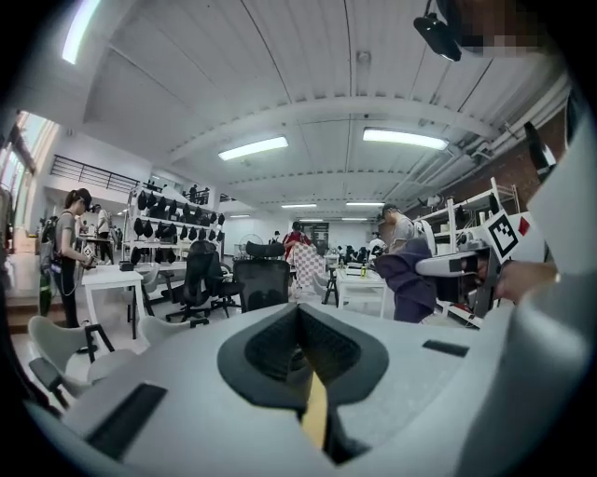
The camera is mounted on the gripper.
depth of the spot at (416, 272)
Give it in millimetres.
184 mm or so.
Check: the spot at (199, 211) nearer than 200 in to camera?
Yes.
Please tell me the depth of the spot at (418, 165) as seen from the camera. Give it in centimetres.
Roughly 228.8 cm from the viewpoint.
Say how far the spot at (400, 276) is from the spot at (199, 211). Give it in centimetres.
I'd say 326.6 cm.
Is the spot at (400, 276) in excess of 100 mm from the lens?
Yes.
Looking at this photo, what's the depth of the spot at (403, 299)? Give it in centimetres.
19.4 cm or so.
